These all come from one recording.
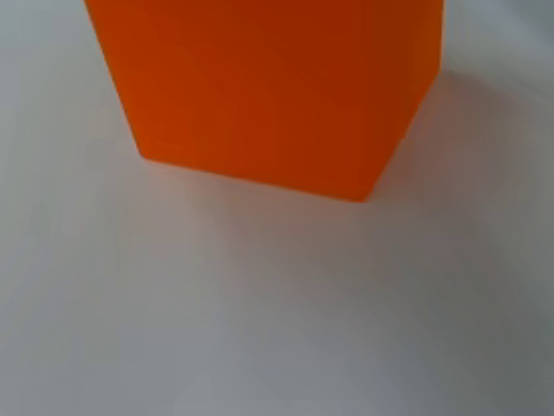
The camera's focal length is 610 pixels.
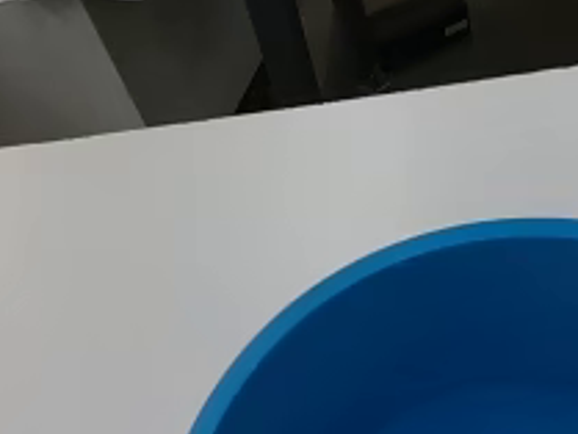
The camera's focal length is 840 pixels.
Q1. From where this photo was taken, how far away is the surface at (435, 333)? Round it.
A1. About 10 in

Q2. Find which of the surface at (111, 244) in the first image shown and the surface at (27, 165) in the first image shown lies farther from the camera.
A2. The surface at (27, 165) in the first image shown

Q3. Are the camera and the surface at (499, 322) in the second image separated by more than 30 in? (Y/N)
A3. N

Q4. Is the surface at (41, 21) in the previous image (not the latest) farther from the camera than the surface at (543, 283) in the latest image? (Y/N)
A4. Y

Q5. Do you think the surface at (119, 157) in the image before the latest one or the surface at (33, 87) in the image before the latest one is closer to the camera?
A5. The surface at (119, 157) in the image before the latest one

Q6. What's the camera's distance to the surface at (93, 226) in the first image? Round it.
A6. About 13 in

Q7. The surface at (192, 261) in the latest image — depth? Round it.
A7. About 15 in

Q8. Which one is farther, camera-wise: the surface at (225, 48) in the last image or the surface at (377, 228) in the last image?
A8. The surface at (225, 48) in the last image

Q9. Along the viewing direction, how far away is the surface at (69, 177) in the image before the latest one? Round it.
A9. About 14 in

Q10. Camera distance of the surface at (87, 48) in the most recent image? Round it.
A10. About 52 in

